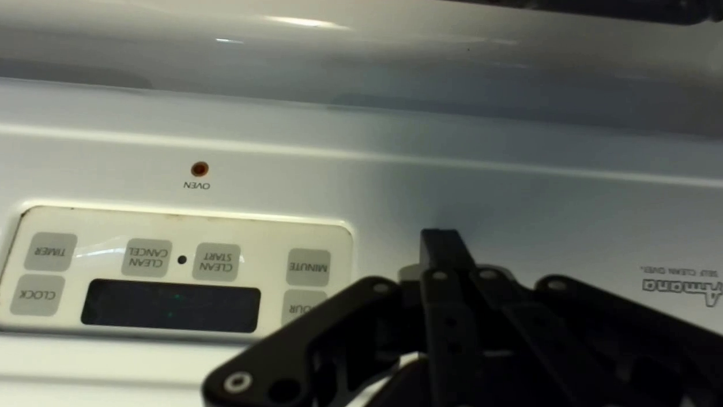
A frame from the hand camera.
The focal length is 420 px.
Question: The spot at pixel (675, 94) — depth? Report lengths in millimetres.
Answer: Estimated at 319 millimetres.

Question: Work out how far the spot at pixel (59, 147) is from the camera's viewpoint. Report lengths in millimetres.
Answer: I'd estimate 195 millimetres.

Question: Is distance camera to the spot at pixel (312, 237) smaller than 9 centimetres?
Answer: No

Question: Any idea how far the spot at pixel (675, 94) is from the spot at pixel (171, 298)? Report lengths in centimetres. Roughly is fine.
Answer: Somewhere around 37 centimetres.

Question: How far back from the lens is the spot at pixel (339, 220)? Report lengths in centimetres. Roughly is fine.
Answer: It's roughly 19 centimetres from the lens.

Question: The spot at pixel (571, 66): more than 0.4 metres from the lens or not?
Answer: No

